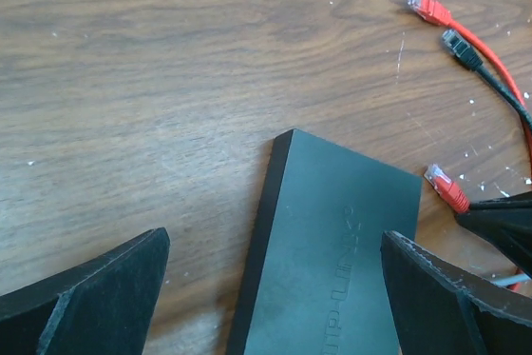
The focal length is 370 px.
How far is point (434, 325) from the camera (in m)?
0.095
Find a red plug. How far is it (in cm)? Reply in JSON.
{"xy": [445, 187], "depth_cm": 27.3}
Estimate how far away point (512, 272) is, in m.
0.313
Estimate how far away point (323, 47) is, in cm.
25.0
